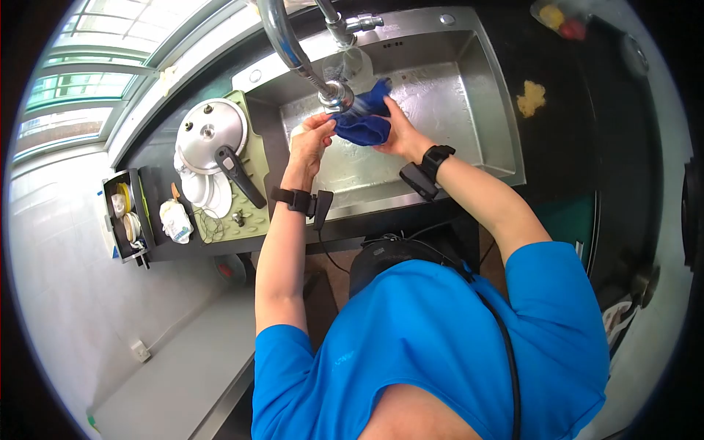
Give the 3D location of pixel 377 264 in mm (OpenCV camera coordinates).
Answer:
(40, 95, 445)

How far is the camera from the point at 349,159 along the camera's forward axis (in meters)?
0.672

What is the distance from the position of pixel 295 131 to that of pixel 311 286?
3.972ft

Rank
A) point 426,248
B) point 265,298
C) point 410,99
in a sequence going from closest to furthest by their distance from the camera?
point 265,298, point 426,248, point 410,99

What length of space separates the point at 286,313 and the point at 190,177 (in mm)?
493

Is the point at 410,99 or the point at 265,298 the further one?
the point at 410,99

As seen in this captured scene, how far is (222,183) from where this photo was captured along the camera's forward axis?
541mm

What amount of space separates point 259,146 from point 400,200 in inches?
14.64

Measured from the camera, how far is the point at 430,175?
36.7 centimetres

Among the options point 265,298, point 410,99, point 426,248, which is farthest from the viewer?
point 410,99

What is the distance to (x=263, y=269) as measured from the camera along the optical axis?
1.058 feet

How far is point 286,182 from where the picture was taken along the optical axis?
1.154 feet

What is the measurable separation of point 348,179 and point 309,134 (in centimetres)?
33.3

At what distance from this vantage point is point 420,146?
1.233 ft

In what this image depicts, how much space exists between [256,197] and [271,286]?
285mm

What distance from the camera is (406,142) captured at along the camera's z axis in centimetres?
38.9

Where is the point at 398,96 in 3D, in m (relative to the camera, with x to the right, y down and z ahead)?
(0.122, -0.353, 0.589)

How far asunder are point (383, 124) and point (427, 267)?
0.877 ft

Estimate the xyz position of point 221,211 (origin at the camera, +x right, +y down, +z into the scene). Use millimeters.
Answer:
(-389, -13, 565)

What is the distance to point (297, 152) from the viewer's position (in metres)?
0.356

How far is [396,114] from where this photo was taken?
0.396 meters
